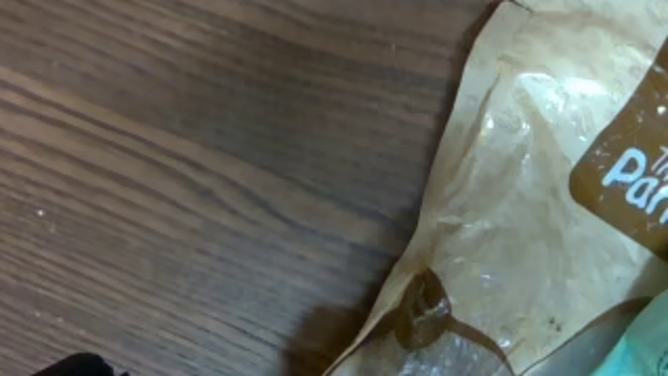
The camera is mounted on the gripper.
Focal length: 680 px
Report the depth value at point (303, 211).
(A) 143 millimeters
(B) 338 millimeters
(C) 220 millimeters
C
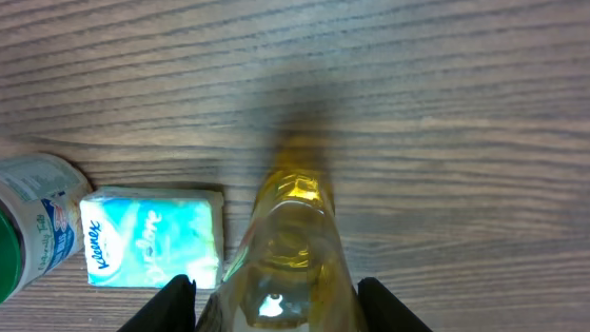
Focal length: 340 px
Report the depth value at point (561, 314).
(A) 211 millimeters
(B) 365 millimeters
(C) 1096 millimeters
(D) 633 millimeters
A
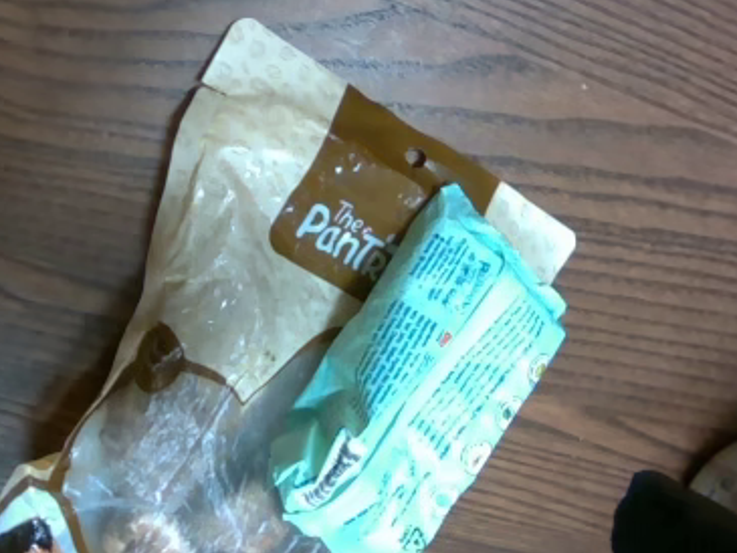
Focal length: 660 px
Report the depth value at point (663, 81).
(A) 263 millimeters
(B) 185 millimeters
A
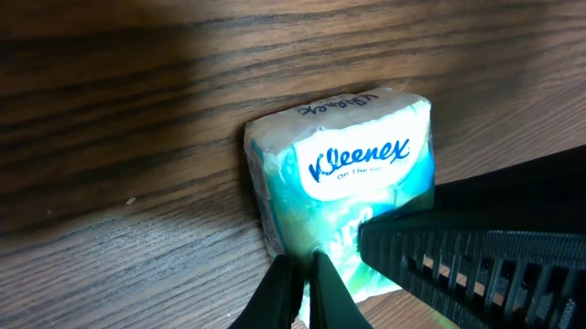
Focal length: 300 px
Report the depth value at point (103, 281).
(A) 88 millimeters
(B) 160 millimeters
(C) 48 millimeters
A
